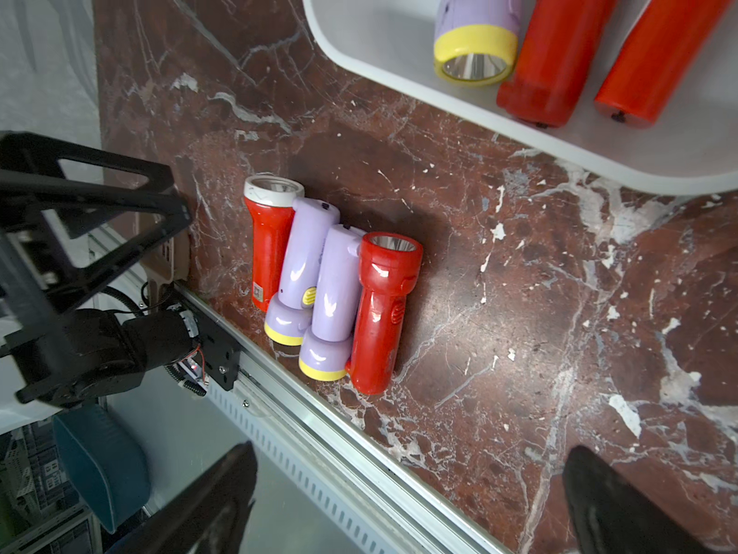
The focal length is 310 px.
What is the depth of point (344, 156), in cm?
26.2
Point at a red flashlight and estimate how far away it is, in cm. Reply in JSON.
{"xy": [391, 253], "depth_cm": 20.8}
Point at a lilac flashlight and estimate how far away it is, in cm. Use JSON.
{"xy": [289, 311], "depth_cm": 27.4}
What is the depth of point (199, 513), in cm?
7.0
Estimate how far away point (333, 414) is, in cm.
32.9
